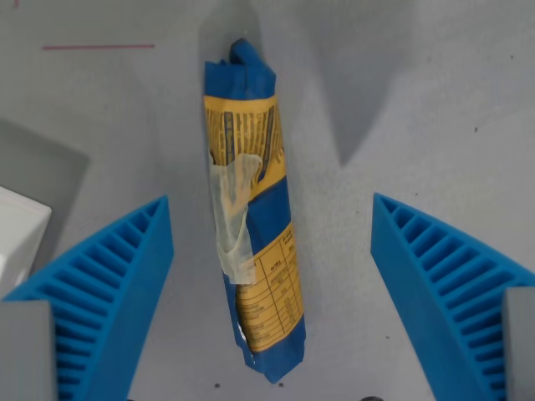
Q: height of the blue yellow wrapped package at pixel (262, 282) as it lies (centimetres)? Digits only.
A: 3.7
